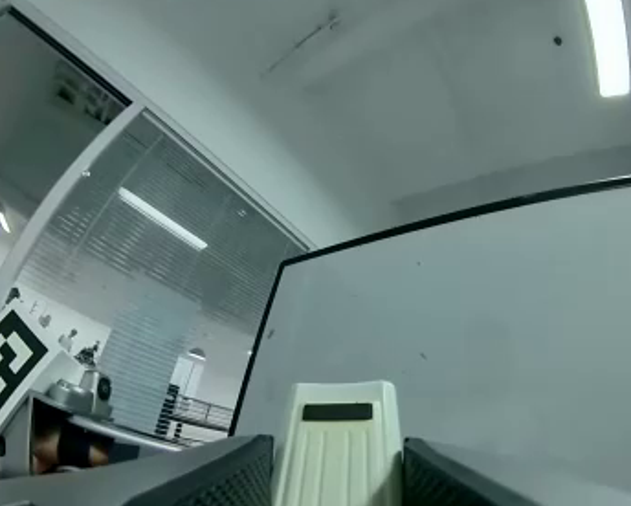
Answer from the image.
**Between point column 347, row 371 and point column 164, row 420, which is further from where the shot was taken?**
Point column 164, row 420

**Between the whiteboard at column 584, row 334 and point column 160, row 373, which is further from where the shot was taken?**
Point column 160, row 373

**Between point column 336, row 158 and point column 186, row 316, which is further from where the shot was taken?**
Point column 336, row 158

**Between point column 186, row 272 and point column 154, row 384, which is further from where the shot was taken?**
Point column 186, row 272

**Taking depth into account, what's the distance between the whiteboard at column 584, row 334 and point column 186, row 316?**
53.3 inches

